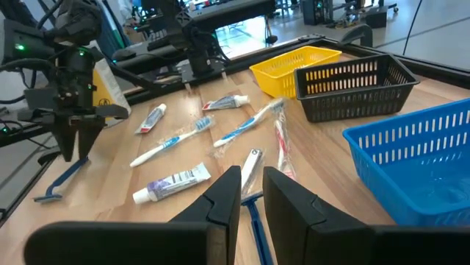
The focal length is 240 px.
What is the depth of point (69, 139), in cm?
43.6
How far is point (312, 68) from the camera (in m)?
0.415
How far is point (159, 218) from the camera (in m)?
0.286
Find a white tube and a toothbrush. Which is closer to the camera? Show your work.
White tube: pixel (165, 187), depth ≈ 30.5 cm
Toothbrush: pixel (203, 124), depth ≈ 43.6 cm
Compare the depths: 30.5 < 43.6
Closer: white tube
